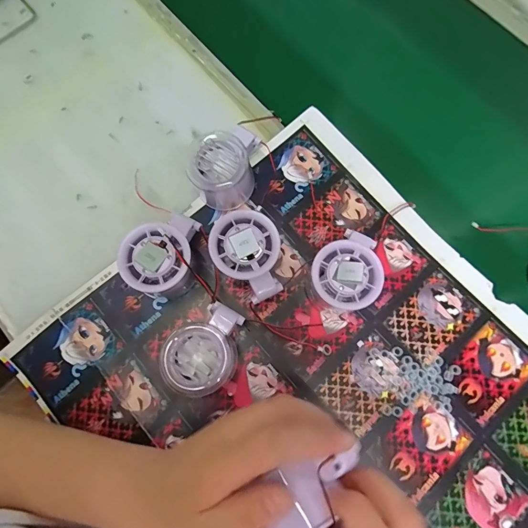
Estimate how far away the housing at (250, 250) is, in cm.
31.6
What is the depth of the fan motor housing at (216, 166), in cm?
33.5
